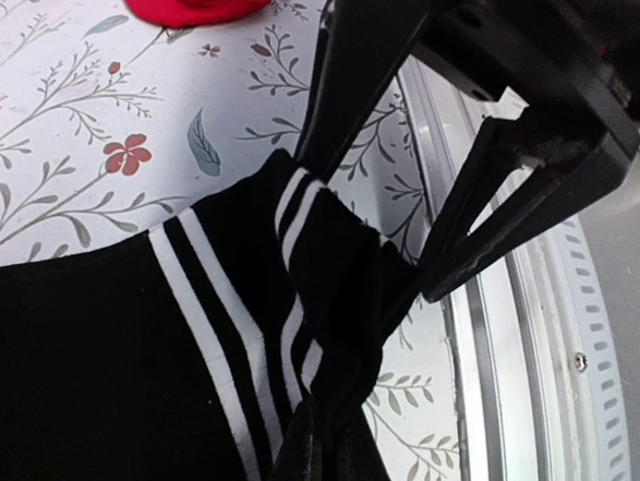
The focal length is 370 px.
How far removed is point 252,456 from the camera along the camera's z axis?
0.085 m

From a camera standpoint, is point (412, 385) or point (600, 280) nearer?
point (412, 385)

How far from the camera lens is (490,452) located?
0.374 feet

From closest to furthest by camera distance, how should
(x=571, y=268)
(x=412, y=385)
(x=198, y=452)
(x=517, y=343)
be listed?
(x=198, y=452), (x=412, y=385), (x=517, y=343), (x=571, y=268)

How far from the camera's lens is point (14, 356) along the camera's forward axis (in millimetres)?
71

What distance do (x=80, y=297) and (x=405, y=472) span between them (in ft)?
0.361

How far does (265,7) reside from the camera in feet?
0.597

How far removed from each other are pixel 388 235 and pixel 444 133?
0.264 ft

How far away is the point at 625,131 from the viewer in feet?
0.251

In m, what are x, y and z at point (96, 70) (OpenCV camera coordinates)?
(-0.094, -0.070, 0.125)

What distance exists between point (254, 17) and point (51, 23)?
0.353ft

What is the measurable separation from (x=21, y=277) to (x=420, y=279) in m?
0.118

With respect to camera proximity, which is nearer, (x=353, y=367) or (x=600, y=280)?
(x=353, y=367)

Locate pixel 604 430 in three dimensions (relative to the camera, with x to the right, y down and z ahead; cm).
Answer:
(14.6, 10.0, 13.6)

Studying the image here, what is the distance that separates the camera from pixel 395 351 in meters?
0.120

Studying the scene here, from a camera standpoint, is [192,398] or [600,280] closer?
[192,398]

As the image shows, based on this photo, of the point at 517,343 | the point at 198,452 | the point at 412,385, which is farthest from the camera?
the point at 517,343

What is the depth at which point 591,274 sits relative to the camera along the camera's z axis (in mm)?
181

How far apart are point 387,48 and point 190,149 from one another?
0.082 meters

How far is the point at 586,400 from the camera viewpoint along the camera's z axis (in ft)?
0.456

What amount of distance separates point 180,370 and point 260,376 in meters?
0.021

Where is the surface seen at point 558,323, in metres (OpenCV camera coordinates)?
(0.117, 0.042, 0.154)

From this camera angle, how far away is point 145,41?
14.0cm
